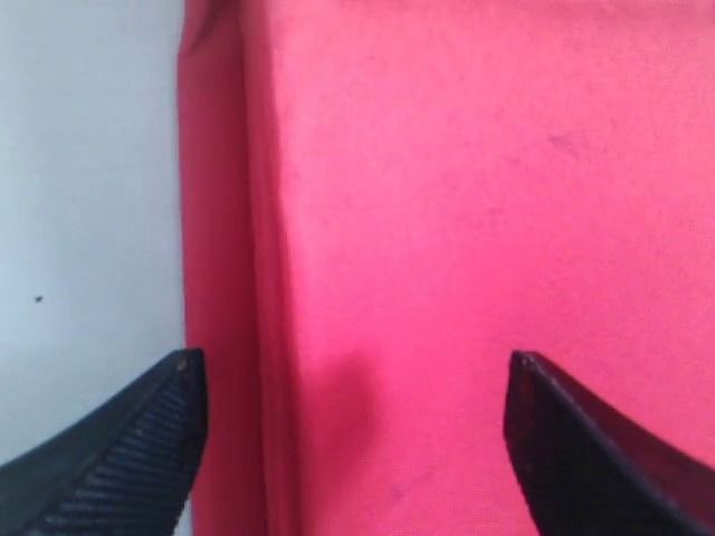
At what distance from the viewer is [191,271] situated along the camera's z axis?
0.13 meters

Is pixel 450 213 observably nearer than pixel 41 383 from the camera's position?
No

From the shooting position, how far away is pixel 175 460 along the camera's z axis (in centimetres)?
10.1

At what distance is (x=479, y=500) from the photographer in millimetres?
163

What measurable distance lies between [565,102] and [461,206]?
0.143 feet

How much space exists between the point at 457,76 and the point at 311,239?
58mm

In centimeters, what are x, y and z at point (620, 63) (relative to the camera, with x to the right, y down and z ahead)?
(7.8, -5.3, 16.4)

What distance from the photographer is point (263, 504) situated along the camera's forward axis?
0.14 metres

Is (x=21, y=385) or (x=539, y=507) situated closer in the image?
(x=539, y=507)

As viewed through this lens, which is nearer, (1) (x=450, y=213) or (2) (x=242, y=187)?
(2) (x=242, y=187)

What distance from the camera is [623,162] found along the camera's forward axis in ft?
0.56

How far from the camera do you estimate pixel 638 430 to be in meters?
0.09

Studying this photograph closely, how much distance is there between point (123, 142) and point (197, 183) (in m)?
0.02

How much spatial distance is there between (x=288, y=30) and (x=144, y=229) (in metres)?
0.06

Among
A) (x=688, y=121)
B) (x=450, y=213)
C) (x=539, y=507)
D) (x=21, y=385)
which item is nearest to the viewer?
(x=539, y=507)

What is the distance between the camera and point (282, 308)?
135 mm

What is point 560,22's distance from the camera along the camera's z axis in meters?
0.15

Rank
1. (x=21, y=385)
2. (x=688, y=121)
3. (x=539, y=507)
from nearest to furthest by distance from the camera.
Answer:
(x=539, y=507)
(x=21, y=385)
(x=688, y=121)

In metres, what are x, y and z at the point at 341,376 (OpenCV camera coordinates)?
(-0.004, 0.035, 0.143)

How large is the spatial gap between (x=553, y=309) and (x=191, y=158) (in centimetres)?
11.4

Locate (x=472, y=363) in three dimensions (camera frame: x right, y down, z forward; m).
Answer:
(0.034, 0.035, 0.159)

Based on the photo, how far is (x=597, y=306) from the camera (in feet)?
0.57

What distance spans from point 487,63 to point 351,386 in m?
0.09
